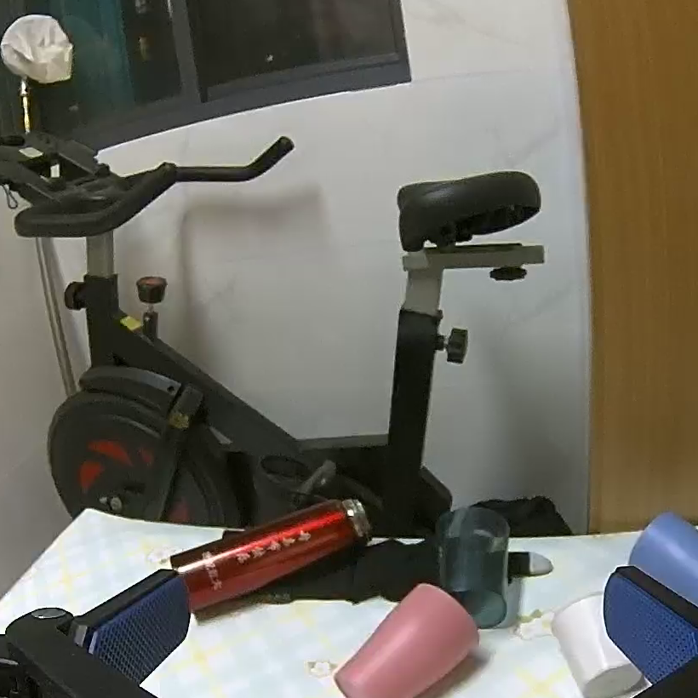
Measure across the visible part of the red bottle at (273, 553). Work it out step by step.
True size ≈ 5.8 cm
Opposite edges: (262, 525), (283, 578)
Size in pixels = sqrt((283 - 262)^2 + (578 - 525)^2) = 57 px
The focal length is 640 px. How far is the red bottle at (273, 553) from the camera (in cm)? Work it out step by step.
Depth = focal length * true size / size in pixels = 640 * 5.8 / 57 = 65.1 cm
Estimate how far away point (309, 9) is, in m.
1.001
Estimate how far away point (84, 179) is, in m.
0.901
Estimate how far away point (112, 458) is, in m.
1.029
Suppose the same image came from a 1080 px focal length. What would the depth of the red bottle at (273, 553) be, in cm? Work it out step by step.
Depth = focal length * true size / size in pixels = 1080 * 5.8 / 57 = 109.9 cm
